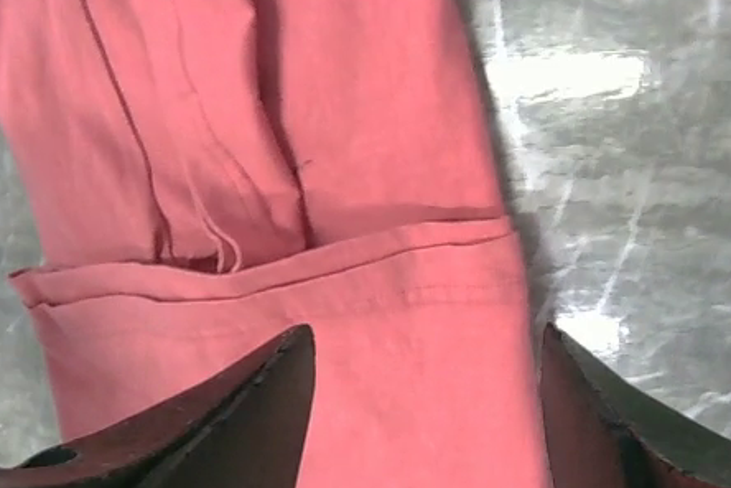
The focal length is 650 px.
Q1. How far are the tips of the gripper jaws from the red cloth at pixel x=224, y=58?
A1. 15.4 cm

